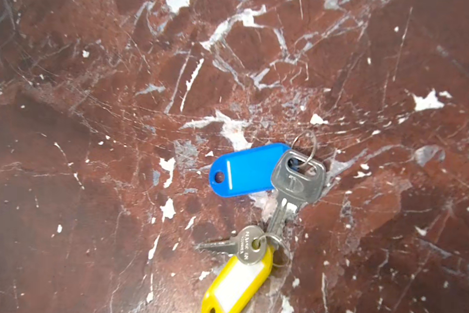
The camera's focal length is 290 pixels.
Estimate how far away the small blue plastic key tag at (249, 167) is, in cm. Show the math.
Physical size ≈ 2.2 cm
Edge pixels: (246, 149), (255, 191)
Size in the image = √((255 - 246)² + (191 - 149)²) = 43 px
Depth = focal length · physical size / size in the image = 290 · 2.2 / 43 = 14.8 cm
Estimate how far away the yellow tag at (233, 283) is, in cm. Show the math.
Physical size ≈ 2.0 cm
Edge pixels: (220, 273), (251, 297)
Size in the image = √((251 - 220)² + (297 - 273)²) = 39 px
Depth = focal length · physical size / size in the image = 290 · 2.0 / 39 = 14.9 cm
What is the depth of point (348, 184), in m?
0.136
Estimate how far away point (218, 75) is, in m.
0.166
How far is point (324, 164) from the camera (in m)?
0.141
